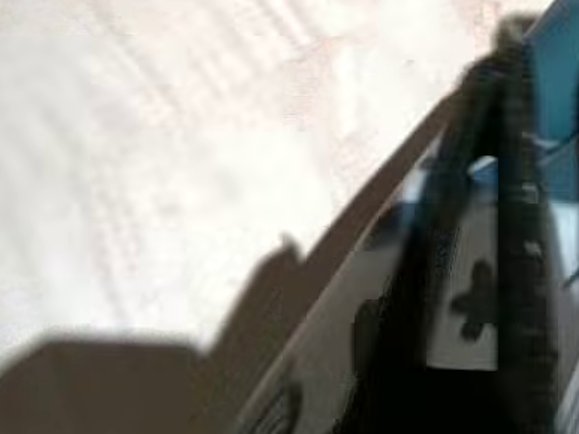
Can you tell how far pixel 187,127 is from the camera in mm?

279 millimeters from the camera.

What's the depth to pixel 314,156 in mm?

283 millimeters or so.

How far is pixel 27,222 from where the picture was taken in mm?

268 millimeters from the camera.

How far into the scene is pixel 406,11, counting from the camera in mm?

The camera is 296 millimeters from pixel 406,11.

Estimate the camera's range to pixel 96,53. Measure in mm.

It's roughly 277 millimeters from the lens.

